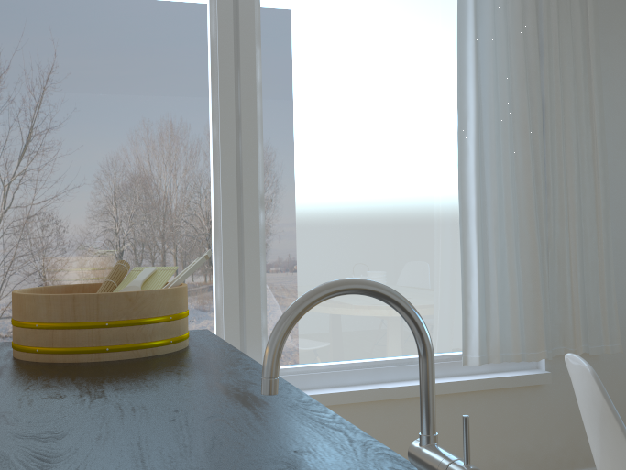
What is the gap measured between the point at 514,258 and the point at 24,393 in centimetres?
250

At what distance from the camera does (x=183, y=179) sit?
326 cm

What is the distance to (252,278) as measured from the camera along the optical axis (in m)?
3.30

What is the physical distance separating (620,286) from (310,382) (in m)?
1.54

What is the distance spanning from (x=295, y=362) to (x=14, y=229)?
1218 millimetres

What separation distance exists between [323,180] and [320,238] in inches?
9.6

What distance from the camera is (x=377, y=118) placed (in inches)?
138

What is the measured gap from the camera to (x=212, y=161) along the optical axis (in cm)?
328

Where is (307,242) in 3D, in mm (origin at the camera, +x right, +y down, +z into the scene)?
(-22, 30, 3404)

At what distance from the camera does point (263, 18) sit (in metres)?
3.35

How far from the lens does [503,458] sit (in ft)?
11.7

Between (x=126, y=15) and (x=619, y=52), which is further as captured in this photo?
(x=619, y=52)

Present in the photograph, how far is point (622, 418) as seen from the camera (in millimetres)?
3749

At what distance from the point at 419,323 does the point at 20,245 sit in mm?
2675

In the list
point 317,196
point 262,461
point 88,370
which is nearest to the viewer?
point 262,461

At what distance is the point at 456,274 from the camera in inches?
142

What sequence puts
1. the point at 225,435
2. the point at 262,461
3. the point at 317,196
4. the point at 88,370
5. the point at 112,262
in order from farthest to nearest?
the point at 317,196, the point at 112,262, the point at 88,370, the point at 225,435, the point at 262,461

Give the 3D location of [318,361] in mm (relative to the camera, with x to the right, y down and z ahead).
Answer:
(24, 530, 3418)

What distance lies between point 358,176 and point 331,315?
60 centimetres

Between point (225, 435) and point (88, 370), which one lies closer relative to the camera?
point (225, 435)

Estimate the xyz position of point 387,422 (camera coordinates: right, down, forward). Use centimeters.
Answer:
(31, 79, 341)

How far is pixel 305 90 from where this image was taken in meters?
3.40

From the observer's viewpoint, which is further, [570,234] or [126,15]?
[570,234]
